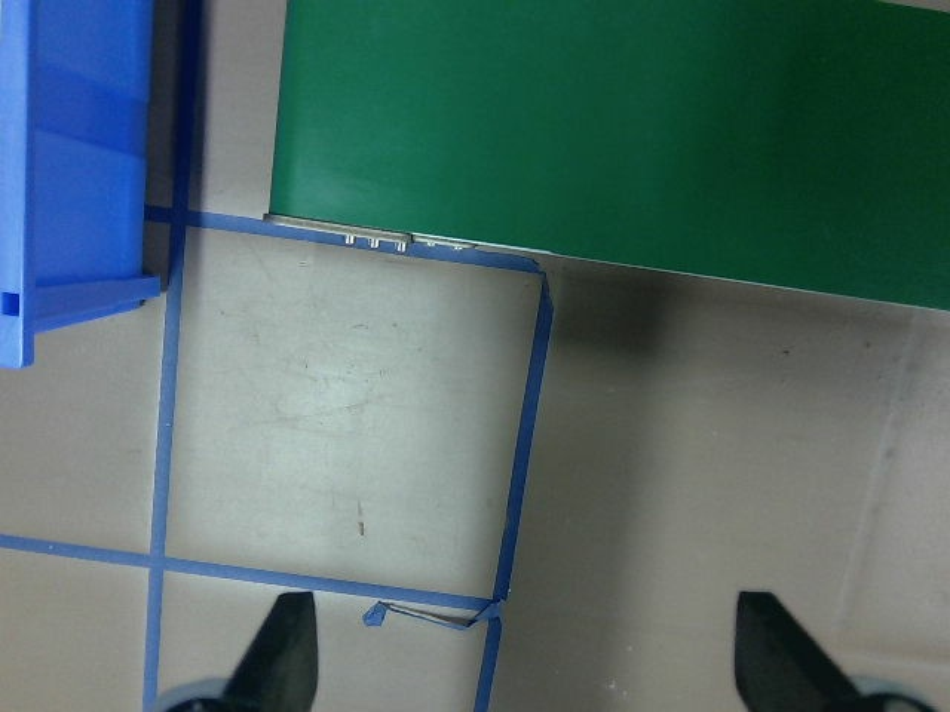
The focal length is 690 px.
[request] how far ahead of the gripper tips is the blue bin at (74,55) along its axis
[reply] 19.9 centimeters in the pointing direction.
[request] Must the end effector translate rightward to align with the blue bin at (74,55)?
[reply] No
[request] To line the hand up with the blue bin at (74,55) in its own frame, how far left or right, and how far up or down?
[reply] Go 21.4 centimeters to the left and 18.6 centimeters up.
